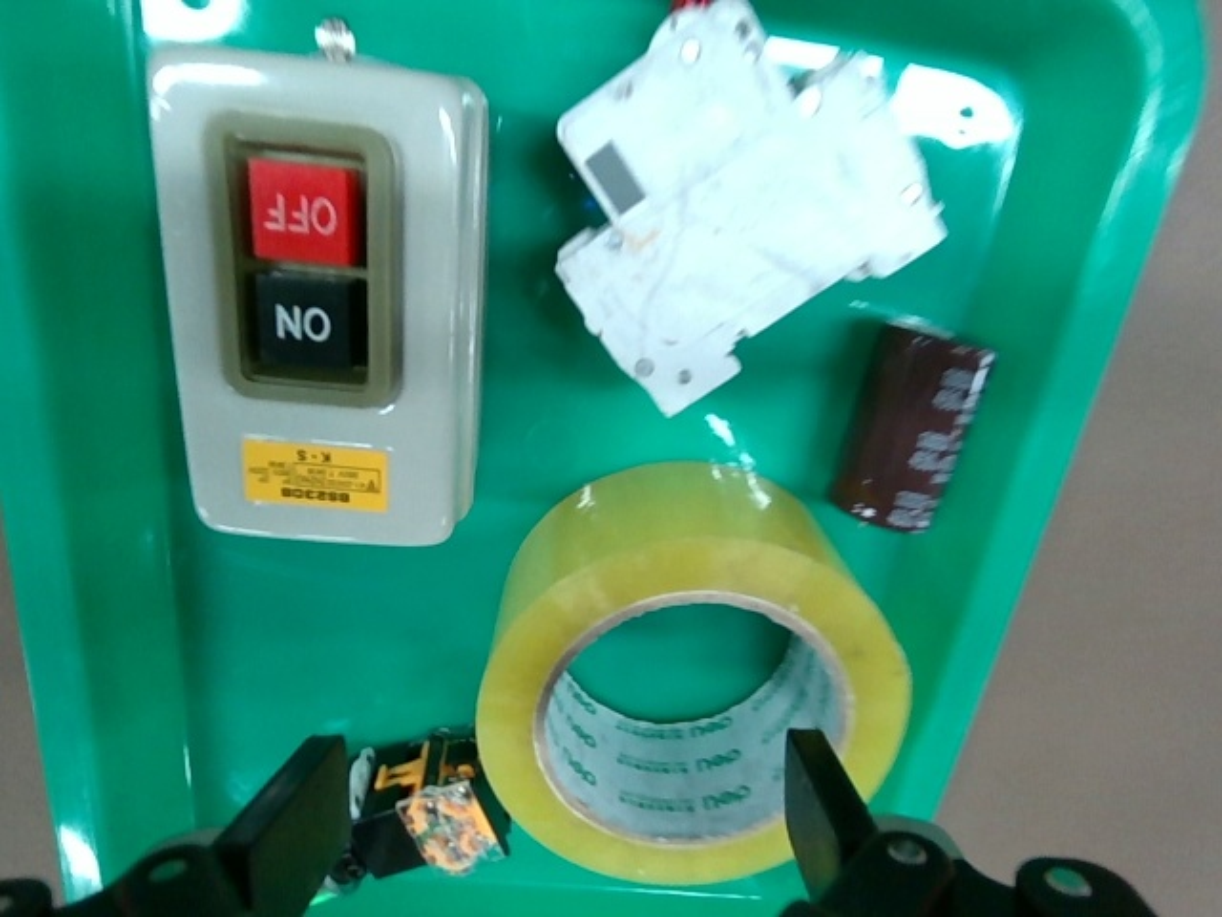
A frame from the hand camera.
The physical width of the small dark capacitor comes out to 2.6 centimetres.
A ruler laid along the small dark capacitor would read about 5.1 centimetres.
A string stretched from the white circuit breaker located at x=743, y=226 to the small dark capacitor located at x=915, y=426 would measure 6.8 centimetres.
